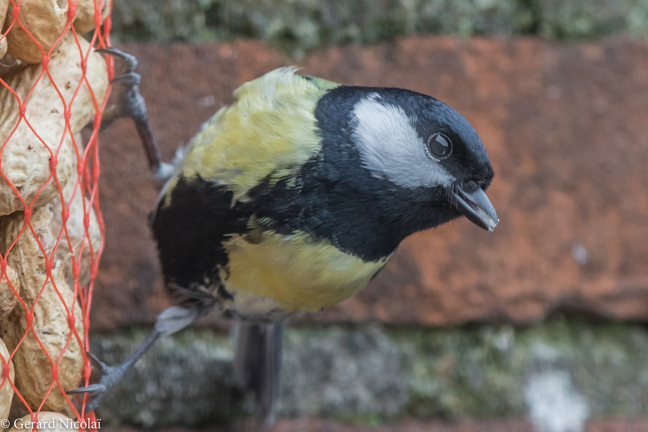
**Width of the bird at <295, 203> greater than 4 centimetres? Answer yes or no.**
Yes

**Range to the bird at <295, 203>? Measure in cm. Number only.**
15.9

